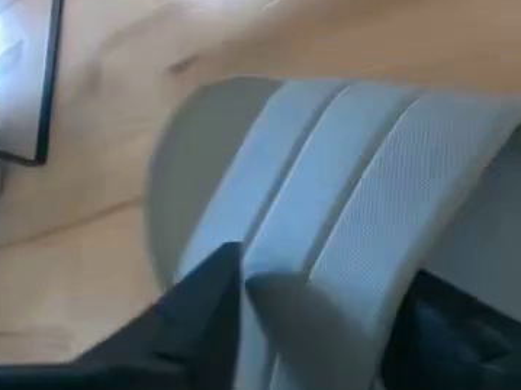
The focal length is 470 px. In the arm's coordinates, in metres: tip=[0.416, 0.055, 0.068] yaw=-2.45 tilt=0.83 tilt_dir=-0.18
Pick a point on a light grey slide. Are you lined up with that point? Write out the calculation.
Light grey slide: pixel (373, 181)
Where the gripper would land if it went straight down: (313, 262)
Gap right in the image: about 0.021 m
Gap up in the image: about 0.013 m
Image right, in the arm's axes = (cos(yaw), sin(yaw)) = (cos(-2.45), sin(-2.45)) = (-0.770, -0.638)
Image up, in the arm's axes = (-sin(yaw), cos(yaw)) = (0.638, -0.770)
Move = gap right * image right + gap up * image up = 0.021 * (-0.770, -0.638) + 0.013 * (0.638, -0.770) = (-0.008, -0.023) m
Goal = tip + move = (0.416, 0.055) + (-0.008, -0.023) = (0.408, 0.032) m
Length of the move = sqrt((-0.008)^2 + (-0.023)^2) = 0.024 m
Lined up (within 0.02 m)? 0.024 >= 0.02, so no
